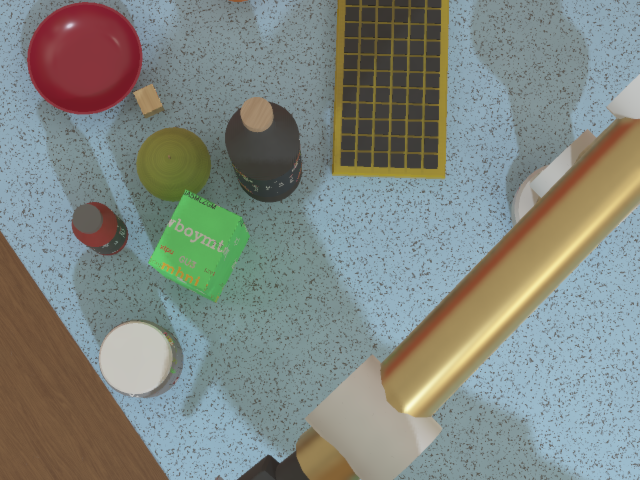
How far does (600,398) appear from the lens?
150.4cm

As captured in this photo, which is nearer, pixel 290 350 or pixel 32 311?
pixel 290 350

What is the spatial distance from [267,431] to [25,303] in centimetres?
106.7

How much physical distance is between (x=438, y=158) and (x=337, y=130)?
0.120 metres

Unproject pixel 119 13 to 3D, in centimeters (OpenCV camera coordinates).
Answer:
(-23.1, -26.1, 153.3)

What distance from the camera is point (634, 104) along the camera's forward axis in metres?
1.129

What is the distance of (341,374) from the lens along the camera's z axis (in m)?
1.508

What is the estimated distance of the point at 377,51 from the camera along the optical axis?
1538 millimetres

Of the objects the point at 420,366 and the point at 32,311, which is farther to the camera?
the point at 32,311

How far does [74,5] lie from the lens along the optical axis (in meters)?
1.534

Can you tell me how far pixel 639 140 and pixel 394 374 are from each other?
28.8 centimetres

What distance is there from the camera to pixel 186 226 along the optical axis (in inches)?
53.95

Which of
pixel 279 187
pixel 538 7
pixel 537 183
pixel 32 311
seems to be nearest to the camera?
pixel 537 183

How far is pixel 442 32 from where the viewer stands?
1543 millimetres

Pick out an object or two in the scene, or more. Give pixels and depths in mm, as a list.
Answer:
- jar [140,359]: 1408 mm
- block [148,101]: 1527 mm

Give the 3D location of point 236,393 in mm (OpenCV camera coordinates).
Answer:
(-94, 174, 1506)

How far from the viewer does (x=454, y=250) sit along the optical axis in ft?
5.005

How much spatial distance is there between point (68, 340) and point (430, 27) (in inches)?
45.51
